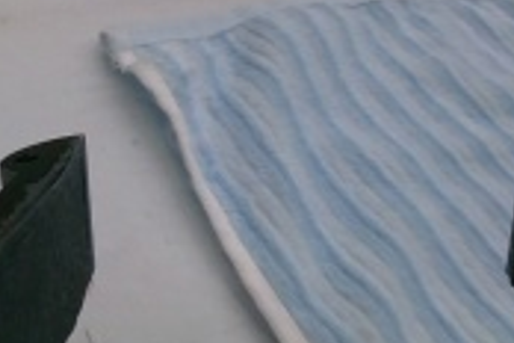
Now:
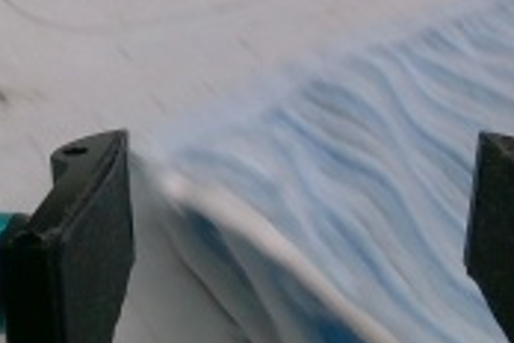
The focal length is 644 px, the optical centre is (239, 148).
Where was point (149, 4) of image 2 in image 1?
[398, 305]
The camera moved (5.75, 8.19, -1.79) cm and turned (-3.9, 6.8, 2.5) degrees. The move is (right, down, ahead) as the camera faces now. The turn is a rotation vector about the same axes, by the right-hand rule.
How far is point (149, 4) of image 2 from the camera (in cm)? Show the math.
In image 1: (398, 305)
Lens distortion: small
Corrected for the turn = (398, 305) rotated by (3.9, -6.8, -2.5) degrees = (323, 251)
Parallax in y = 251 - 4 = 247 px
Pixels from centre = 251 - 148 = 103 px
Depth = (focal length * move down - pixels from centre * move ahead) / parallax = (644 * 8.19 - 103 * (-1.79)) / 247 = (5274.36 - (-184.37)) / 247 = 5458.73 / 247 = 22.1 cm
